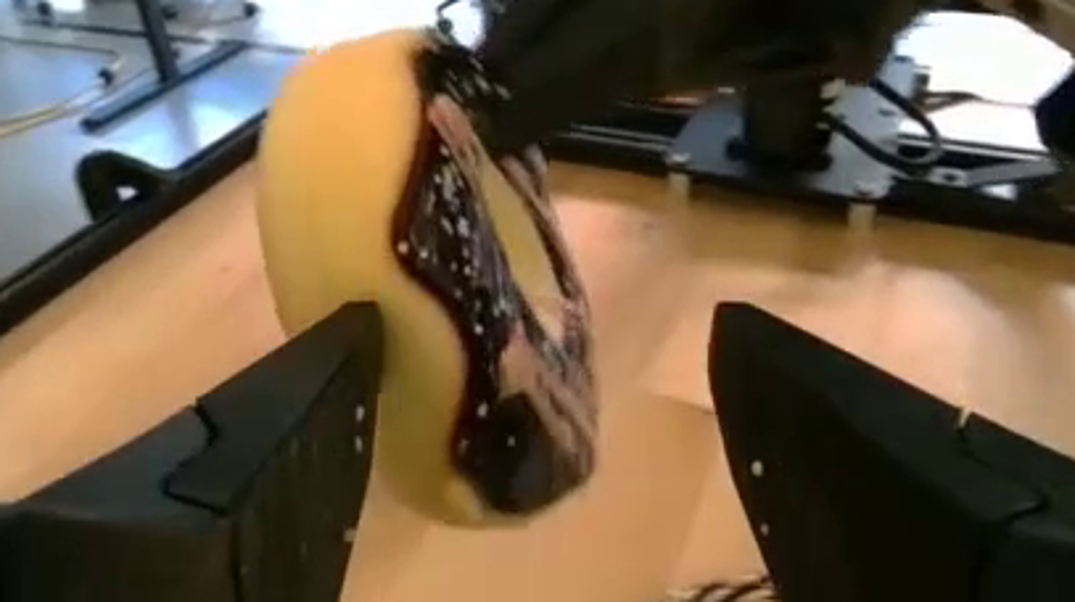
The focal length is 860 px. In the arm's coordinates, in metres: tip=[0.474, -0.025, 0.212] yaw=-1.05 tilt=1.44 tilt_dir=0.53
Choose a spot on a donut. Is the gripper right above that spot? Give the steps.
Donut: at (421, 283)
Where the gripper would land: below the image
Error right in the image: about -0.014 m
Error up in the image: about 0.012 m
Image right, in the arm's axes = (cos(yaw), sin(yaw)) = (cos(-1.05), sin(-1.05)) = (0.498, -0.867)
Image up, in the arm's axes = (-sin(yaw), cos(yaw)) = (0.867, 0.498)
Move = error right * image right + error up * image up = -0.014 * (0.498, -0.867) + 0.012 * (0.867, 0.498) = (0.003, 0.018) m
Goal = tip + move = (0.474, -0.025) + (0.003, 0.018) = (0.477, -0.007) m
Length of the move = sqrt(0.003^2 + 0.018^2) = 0.018 m
Lined up (within 0.02 m)? 0.018 < 0.02, so yes
